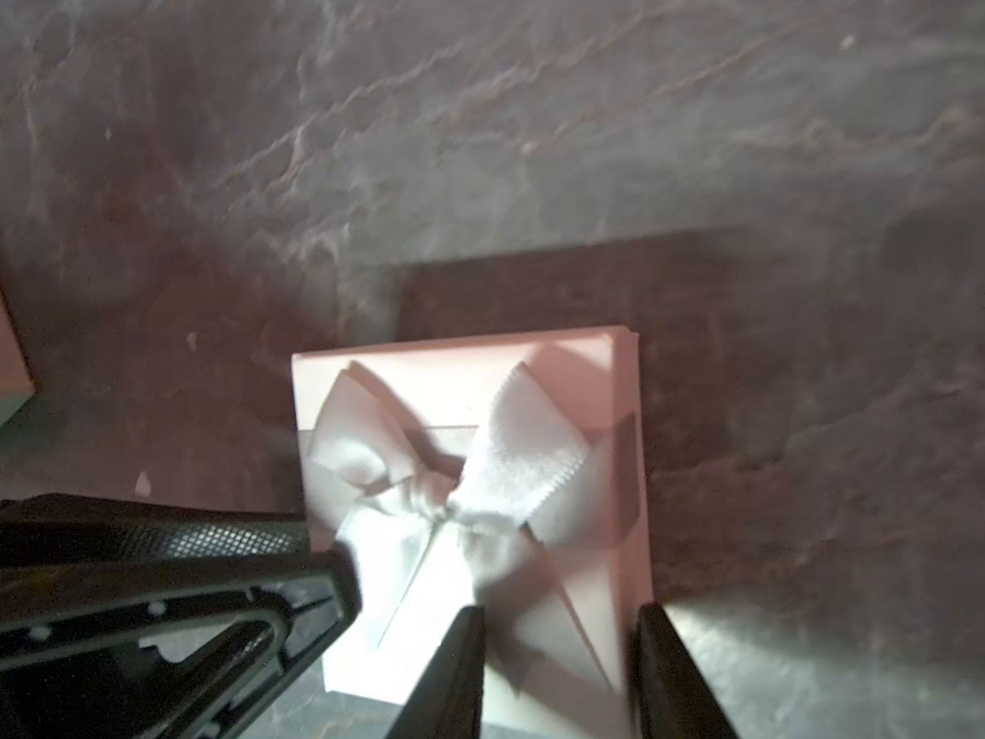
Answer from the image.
**With a tolerance of 1 in, is the gripper pointed at the box at (444, 379)?**
no

**Distance between end-effector fingertips and the ribbon bow at (530, 451)? Answer in inches.**
1.5 in

**Along the direction of approach, how far does the box at (444, 379) lie ahead of the tips? Answer in inches.**
0.8 in

